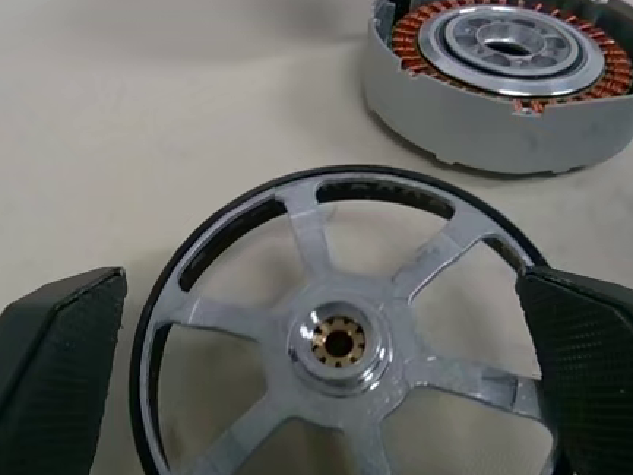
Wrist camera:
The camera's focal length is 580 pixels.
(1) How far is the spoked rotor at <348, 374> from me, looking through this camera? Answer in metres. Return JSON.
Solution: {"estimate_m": 0.101}
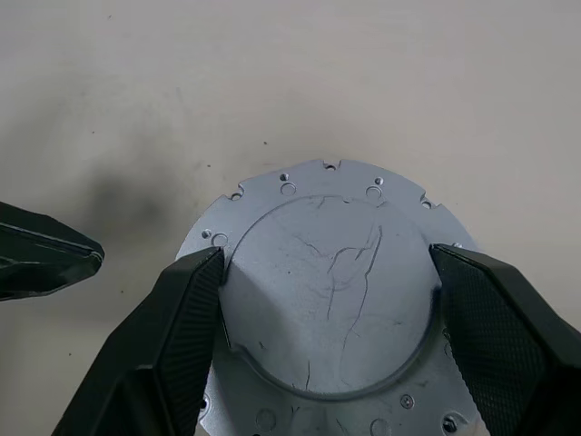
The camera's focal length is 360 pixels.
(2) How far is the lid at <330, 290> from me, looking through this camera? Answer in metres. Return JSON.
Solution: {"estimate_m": 0.092}
